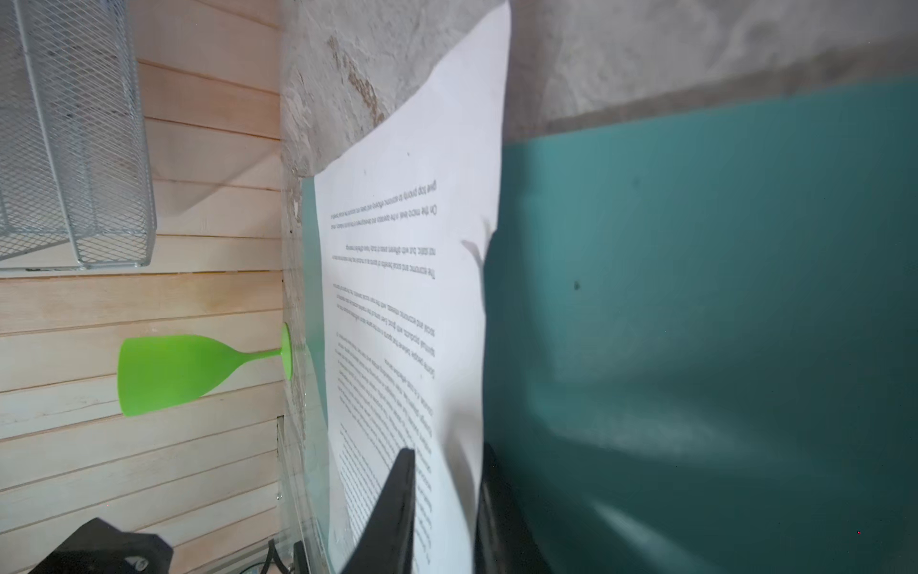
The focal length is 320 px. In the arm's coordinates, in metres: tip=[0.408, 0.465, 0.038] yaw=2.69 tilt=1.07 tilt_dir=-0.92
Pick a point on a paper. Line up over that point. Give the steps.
Paper: pixel (406, 196)
Where the gripper would land: (460, 454)
Gap right in the picture ≈ -0.032 m
Gap up in the picture ≈ 0.079 m
Picture right, in the arm's axes = (cos(yaw), sin(yaw)) = (cos(2.69), sin(2.69)) = (-0.900, 0.436)
Picture up, in the arm's axes = (-sin(yaw), cos(yaw)) = (-0.436, -0.900)
Move = gap right * picture right + gap up * picture up = -0.032 * (-0.900, 0.436) + 0.079 * (-0.436, -0.900) = (-0.006, -0.085) m
New position = tip + move = (0.408, 0.465) + (-0.006, -0.085) = (0.402, 0.380) m
Distance to move = sqrt((-0.006)^2 + (-0.085)^2) = 0.085 m
Lined up before the move (within 0.02 m)? 0.085 >= 0.02, so no
